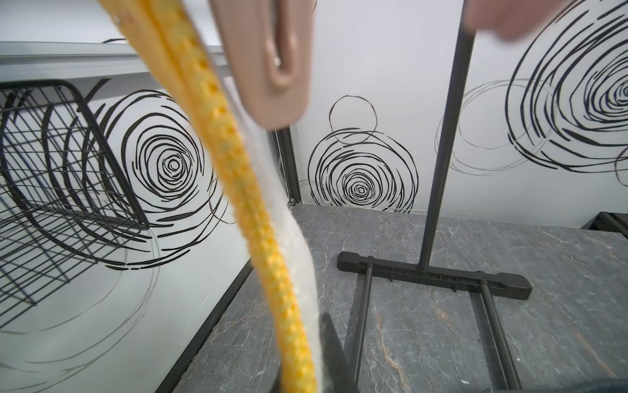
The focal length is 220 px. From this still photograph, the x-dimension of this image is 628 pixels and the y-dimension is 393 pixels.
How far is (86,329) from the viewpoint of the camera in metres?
0.27

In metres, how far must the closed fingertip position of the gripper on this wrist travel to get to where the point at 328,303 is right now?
0.32

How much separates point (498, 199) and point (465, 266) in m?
0.23

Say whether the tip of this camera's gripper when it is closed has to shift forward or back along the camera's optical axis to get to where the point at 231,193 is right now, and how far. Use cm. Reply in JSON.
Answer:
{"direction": "back", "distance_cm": 3.2}

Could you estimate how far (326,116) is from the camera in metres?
0.58

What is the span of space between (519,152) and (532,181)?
0.07 meters

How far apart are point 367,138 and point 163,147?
446 millimetres

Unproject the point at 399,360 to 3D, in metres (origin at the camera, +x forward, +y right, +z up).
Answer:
(0.311, 0.125, -0.214)

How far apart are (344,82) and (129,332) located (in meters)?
0.59

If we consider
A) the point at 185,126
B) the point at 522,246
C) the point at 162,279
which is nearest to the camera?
the point at 162,279

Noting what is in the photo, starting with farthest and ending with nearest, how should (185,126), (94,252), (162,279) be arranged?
(185,126) → (162,279) → (94,252)

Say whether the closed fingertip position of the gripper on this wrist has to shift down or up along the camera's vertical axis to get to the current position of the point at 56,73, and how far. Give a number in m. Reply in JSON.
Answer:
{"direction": "up", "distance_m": 0.164}

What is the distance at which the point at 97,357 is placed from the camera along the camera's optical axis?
281 millimetres

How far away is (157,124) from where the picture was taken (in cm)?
34.0

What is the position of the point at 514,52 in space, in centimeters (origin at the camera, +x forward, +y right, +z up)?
(39.4, 36.5, 24.7)

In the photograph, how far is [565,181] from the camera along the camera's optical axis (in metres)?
0.47

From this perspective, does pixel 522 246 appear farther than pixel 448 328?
Yes

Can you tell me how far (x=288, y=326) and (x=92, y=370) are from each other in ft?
1.25

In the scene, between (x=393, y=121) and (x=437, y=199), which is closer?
(x=437, y=199)

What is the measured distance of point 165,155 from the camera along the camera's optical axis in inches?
14.11

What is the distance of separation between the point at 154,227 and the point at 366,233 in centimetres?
42.1

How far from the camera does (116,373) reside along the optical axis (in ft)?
0.98

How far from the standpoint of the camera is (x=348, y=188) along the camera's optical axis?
66.4cm

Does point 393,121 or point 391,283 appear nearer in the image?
point 391,283

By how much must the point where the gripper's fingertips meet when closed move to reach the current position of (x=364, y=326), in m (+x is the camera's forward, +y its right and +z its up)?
(0.248, 0.082, -0.135)

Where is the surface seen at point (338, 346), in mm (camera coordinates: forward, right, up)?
(72, 9, -45)

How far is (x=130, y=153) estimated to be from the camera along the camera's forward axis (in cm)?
30.9
